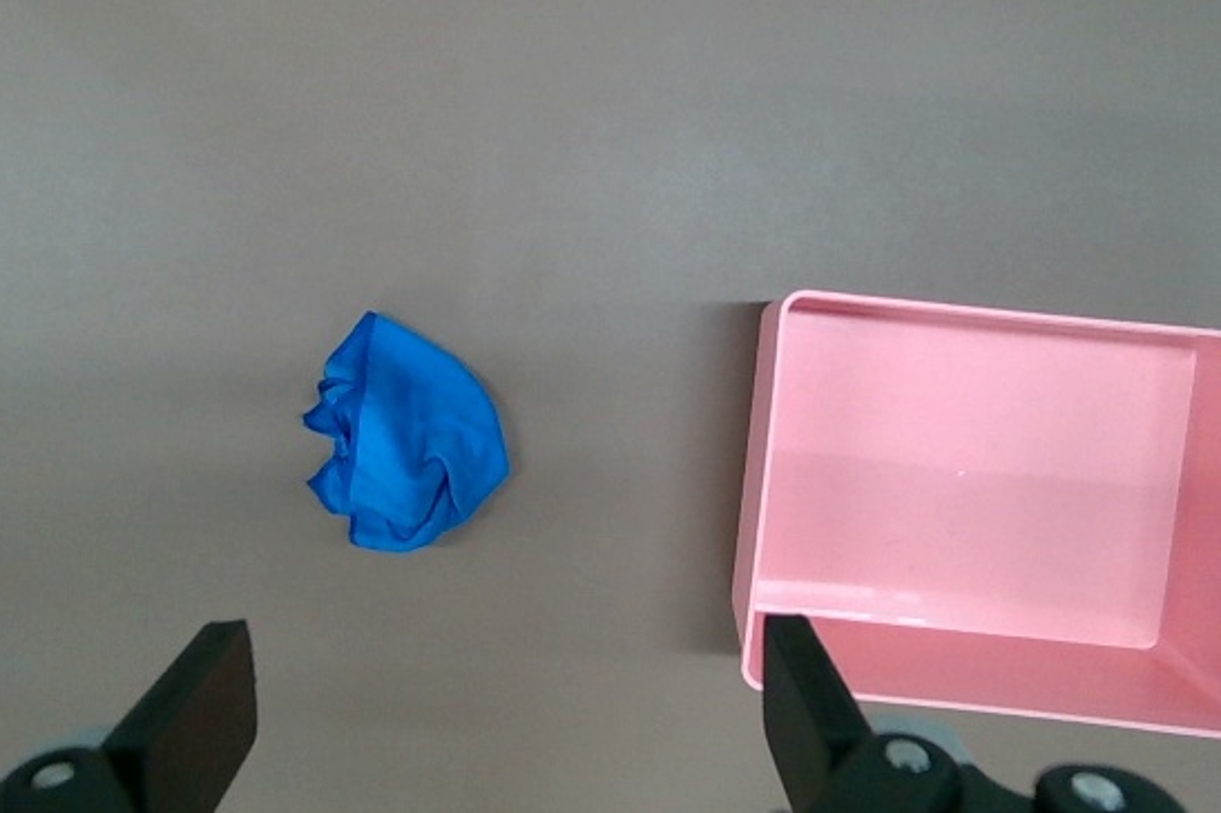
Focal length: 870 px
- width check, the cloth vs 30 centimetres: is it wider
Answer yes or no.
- no
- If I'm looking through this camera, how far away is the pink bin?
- roughly 60.1 centimetres
